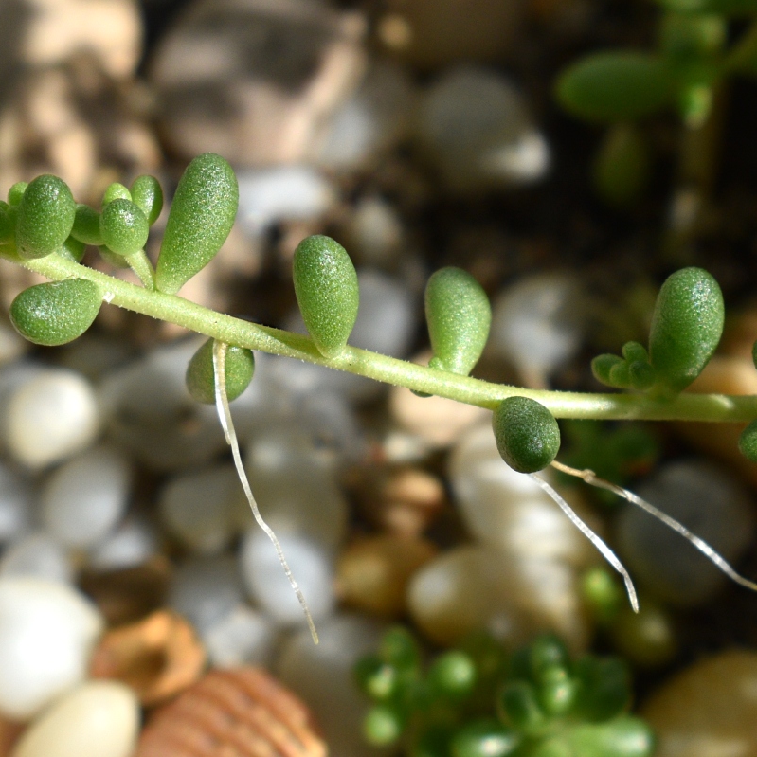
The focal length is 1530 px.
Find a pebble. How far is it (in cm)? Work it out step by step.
Position in the image: (497, 597)
Opposite edges: (409, 589), (581, 606)
Apparent size = √((581 − 409)² + (606 − 589)²) = 173 px
Physical size ≈ 1.3 cm
Depth = focal length × physical size / apparent size = 1530 × 1.3 / 173 = 11.5 cm
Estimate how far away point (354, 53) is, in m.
0.142
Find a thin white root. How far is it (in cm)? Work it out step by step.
Position in the image: (243, 474)
Opposite edges: (212, 351), (316, 643)
Apparent size = √((316 − 212)² + (643 − 351)²) = 310 px
Physical size ≈ 1.7 cm
Depth = focal length × physical size / apparent size = 1530 × 1.7 / 310 = 8.4 cm
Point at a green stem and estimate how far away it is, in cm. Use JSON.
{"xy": [366, 360], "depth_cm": 8.6}
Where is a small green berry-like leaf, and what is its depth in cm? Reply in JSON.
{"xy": [196, 221], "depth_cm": 8.5}
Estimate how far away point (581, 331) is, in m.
0.126
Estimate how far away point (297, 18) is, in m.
0.141
